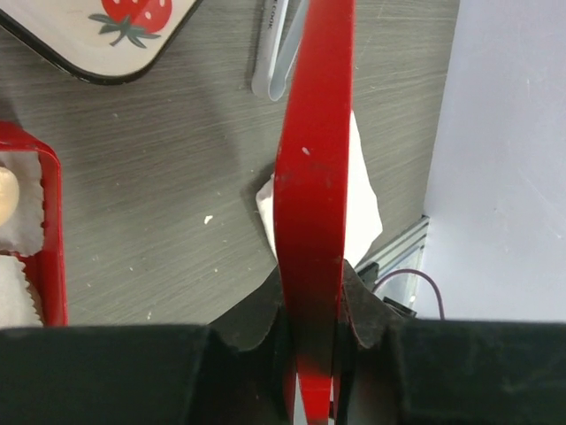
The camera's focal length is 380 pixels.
- Depth ordering question: the point at 491,235 in front of the strawberry tray at 95,44 relative to the camera? Answer yes or no.
- No.
- Give me the depth of the point at 227,209. Answer in mm.
- 400 millimetres.
- distance camera the point at 461,127
Answer in mm.
- 687 millimetres.
- Could you estimate how far the point at 483,295 is from the camera, in mm?
- 771 millimetres.
- Estimate how far from the lens the point at 363,41 is. Answer in mm.
- 464 millimetres.
